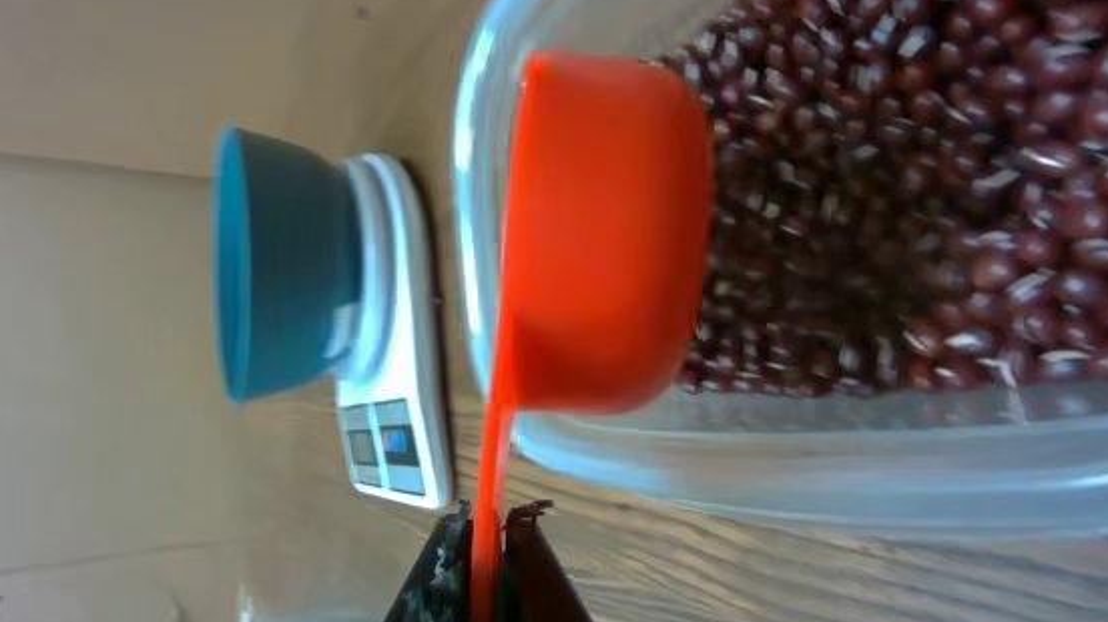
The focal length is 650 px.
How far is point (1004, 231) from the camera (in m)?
0.105
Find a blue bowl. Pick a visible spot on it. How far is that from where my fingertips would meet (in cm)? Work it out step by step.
Where the fingertips would meet: pixel (503, 551), depth: about 9.5 cm
Blue bowl: pixel (290, 251), depth: about 33.6 cm
Ahead = object depth - fingertip depth = 33.6 - 9.5 = 24.1 cm
Right of the fingertips: about -11.0 cm
Down from the fingertips: about -6.6 cm
Straight-line distance = sqrt(ahead^2 + right^2 + down^2) = sqrt(24.1^2 + (-11.0)^2 + (-6.6)^2) = 27.3 cm
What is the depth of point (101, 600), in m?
1.013
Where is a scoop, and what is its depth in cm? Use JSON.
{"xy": [611, 191], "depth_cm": 8.9}
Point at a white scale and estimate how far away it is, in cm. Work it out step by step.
Position in the image: (386, 372)
Edge pixels: (370, 154), (399, 500)
Span in pixels = sqrt((399 - 370)^2 + (500 - 154)^2) = 347 px
Real span: about 21.1 cm
Depth = focal length * real span / span in pixels = 650 * 21.1 / 347 = 39.5 cm
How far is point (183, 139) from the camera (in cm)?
92.5
